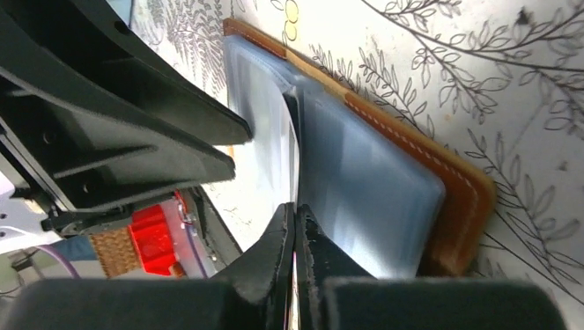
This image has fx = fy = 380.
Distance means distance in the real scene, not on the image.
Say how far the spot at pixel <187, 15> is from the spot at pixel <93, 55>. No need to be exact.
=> Around 10 centimeters.
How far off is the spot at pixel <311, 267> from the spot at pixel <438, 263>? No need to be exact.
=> Around 5 centimeters.
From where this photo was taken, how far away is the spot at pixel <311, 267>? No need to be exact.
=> Around 8 centimeters.
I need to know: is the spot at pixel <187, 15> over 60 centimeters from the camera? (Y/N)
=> N.
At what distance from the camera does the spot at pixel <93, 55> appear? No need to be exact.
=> Around 18 centimeters.
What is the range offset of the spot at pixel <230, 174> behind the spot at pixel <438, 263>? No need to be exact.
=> Around 6 centimeters.
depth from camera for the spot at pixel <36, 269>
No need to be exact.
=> Around 82 centimeters.
